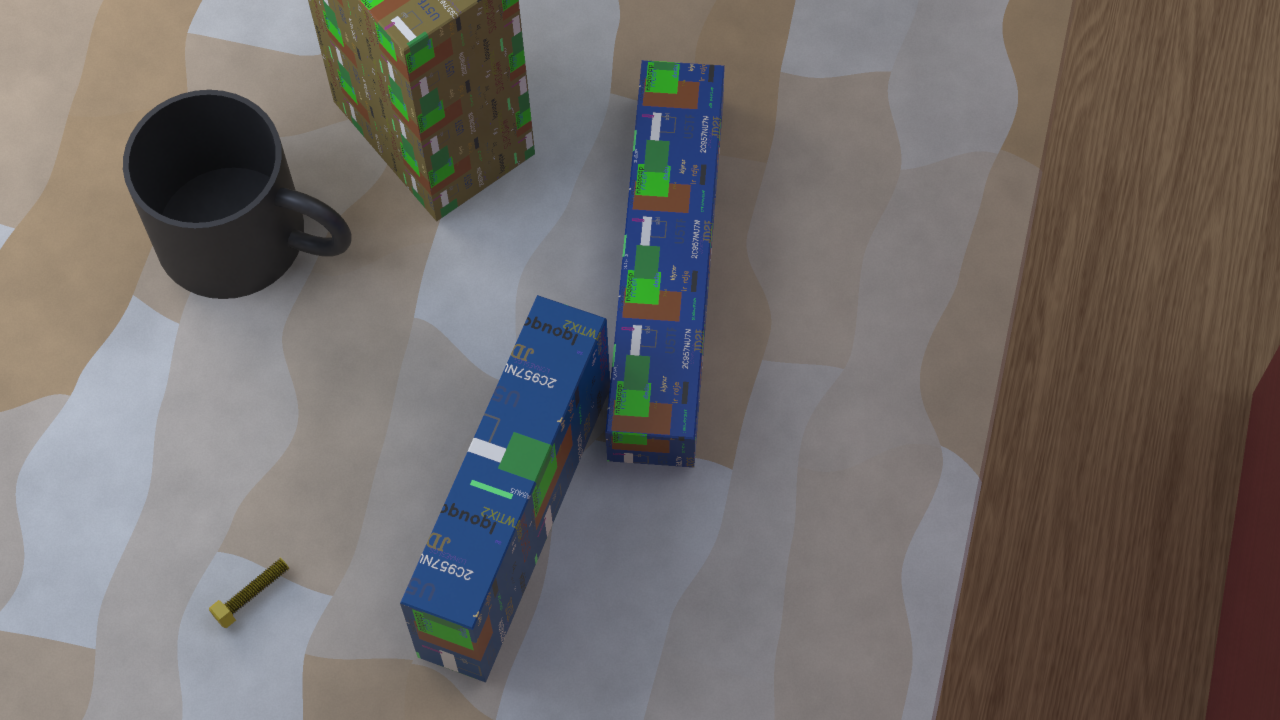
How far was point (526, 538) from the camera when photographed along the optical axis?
1.124m

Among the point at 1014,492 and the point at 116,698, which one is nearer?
the point at 116,698

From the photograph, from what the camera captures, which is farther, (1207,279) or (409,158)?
(1207,279)

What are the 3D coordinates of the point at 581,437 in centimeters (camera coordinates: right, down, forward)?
(-2.9, 3.9, 117.7)

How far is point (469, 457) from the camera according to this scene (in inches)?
43.54

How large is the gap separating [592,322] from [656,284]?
70 millimetres

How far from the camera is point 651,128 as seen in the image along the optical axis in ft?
4.043

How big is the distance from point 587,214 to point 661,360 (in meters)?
0.118

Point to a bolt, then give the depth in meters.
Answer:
[246,594], 1.158 meters

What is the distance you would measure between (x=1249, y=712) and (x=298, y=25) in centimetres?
78.9

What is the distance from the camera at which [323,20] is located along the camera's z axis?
1193 mm

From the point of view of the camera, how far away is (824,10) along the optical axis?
1307 millimetres

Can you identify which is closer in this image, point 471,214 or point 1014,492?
point 471,214

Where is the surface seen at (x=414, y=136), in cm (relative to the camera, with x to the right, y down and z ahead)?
(-11.4, -11.3, 118.1)

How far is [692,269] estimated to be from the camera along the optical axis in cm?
119.7

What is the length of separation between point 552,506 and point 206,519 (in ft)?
0.583

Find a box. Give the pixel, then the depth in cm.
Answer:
(666, 266), 119.8 cm

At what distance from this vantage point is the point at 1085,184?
1956mm

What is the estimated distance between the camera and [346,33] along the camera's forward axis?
1170 millimetres
